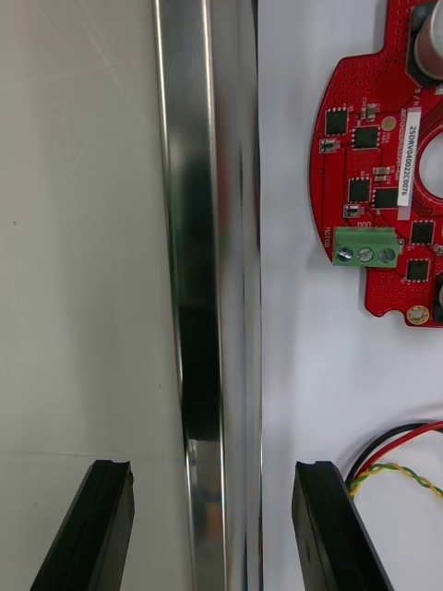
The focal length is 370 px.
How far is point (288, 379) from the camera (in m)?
0.121
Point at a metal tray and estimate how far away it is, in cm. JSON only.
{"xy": [209, 232], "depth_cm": 7.9}
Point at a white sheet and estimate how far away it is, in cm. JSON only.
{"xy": [295, 370], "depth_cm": 12.0}
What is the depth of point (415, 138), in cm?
9.2
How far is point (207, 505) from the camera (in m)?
0.103
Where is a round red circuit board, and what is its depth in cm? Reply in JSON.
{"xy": [378, 185], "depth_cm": 9.8}
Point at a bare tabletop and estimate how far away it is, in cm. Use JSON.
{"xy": [83, 232], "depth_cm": 11.6}
